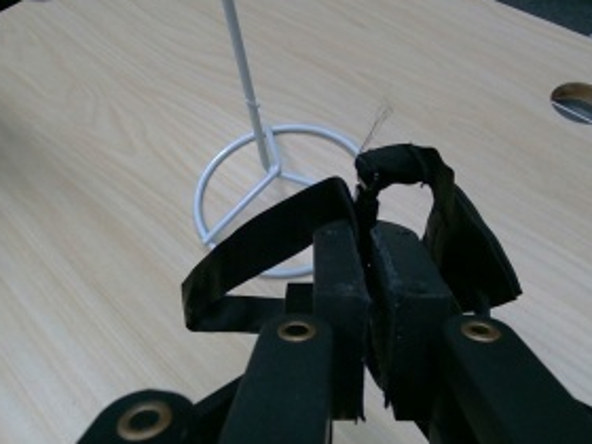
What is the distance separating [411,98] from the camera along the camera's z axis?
387 mm

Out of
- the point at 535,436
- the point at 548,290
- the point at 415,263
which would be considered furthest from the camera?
the point at 548,290

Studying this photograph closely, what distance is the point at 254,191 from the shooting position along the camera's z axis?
1.050 feet

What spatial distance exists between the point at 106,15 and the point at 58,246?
0.947ft

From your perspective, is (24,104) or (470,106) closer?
(470,106)

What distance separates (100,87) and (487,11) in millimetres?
377

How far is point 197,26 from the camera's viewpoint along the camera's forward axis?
47.6 centimetres

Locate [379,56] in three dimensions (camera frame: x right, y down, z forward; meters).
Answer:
(0.077, -0.153, 0.422)

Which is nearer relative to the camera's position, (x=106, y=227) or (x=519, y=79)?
(x=106, y=227)

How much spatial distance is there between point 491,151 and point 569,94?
0.353 feet

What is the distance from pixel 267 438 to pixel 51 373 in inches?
11.41

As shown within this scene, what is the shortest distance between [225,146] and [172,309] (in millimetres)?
142

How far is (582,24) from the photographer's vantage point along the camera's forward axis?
4.384 ft

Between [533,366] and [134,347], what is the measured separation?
0.275m

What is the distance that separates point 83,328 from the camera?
0.305 metres

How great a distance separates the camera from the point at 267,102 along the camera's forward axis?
40.4cm

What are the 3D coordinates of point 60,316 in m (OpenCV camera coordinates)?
(-0.156, 0.063, 0.312)

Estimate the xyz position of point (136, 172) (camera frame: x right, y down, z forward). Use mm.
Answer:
(-127, -40, 375)

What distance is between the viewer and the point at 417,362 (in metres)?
0.076

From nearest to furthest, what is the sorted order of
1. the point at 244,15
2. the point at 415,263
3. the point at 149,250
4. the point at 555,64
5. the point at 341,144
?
the point at 415,263 → the point at 149,250 → the point at 341,144 → the point at 555,64 → the point at 244,15

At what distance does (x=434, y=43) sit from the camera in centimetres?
42.4

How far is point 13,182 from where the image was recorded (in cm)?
38.4

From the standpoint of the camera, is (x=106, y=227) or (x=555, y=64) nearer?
(x=106, y=227)
